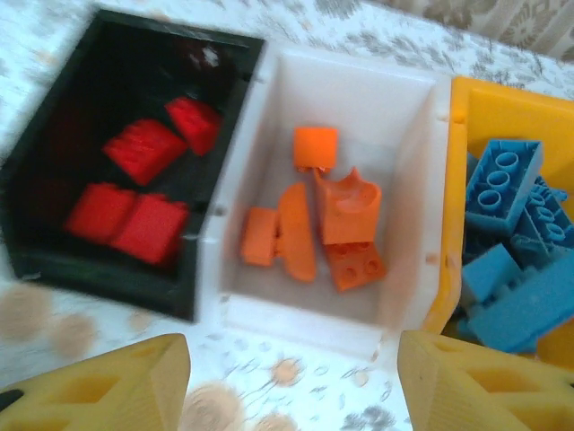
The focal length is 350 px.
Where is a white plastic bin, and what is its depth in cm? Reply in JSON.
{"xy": [300, 314], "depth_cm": 19.6}
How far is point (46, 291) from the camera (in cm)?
24.0
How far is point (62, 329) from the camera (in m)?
0.23
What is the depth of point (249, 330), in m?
0.20
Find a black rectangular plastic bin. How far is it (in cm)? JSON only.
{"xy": [100, 270], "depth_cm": 20.2}
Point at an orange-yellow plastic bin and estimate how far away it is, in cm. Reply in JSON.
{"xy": [511, 102], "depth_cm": 21.8}
